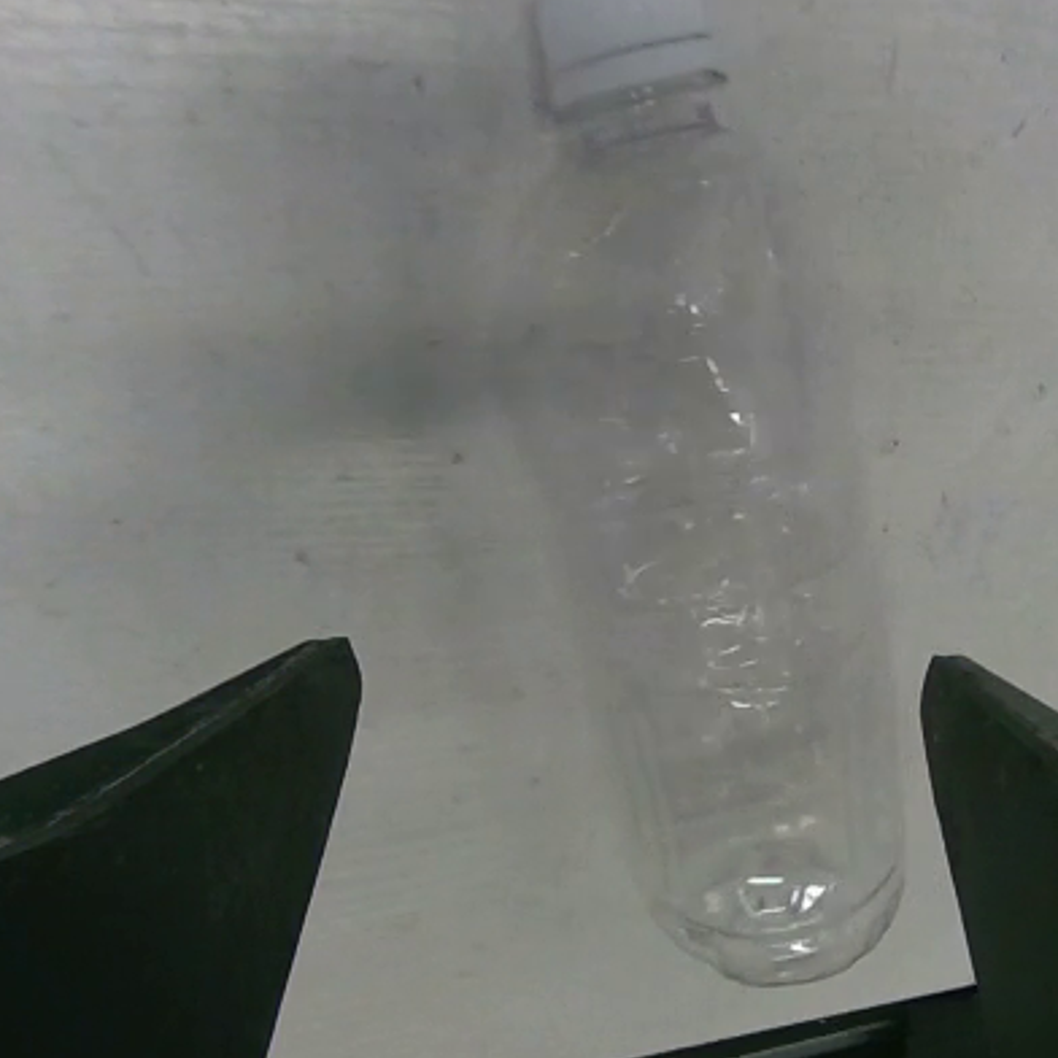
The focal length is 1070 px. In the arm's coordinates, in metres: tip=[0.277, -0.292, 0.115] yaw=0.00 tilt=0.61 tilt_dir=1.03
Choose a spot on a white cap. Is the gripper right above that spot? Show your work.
White cap: pixel (624, 25)
Going straight down, the gripper lands at: (505, 477)
Offset right in the image ≈ 0.027 m
Offset up in the image ≈ 0.091 m
Image right, in the arm's axes = (cos(yaw), sin(yaw)) = (cos(0.00), sin(0.00)) = (1.000, 0.000)
Image up, in the arm's axes = (-sin(yaw), cos(yaw)) = (0.000, 1.000)
Move = offset right × image right + offset up × image up = 0.027 × (1.000, 0.000) + 0.091 × (0.000, 1.000) = (0.027, 0.091) m
New position = tip + move = (0.277, -0.292) + (0.027, 0.091) = (0.304, -0.201) m
Length of the move = √(0.027² + 0.091²) = 0.095 m
Lined up (within 0.02 m)? 0.095 ≥ 0.02, so no
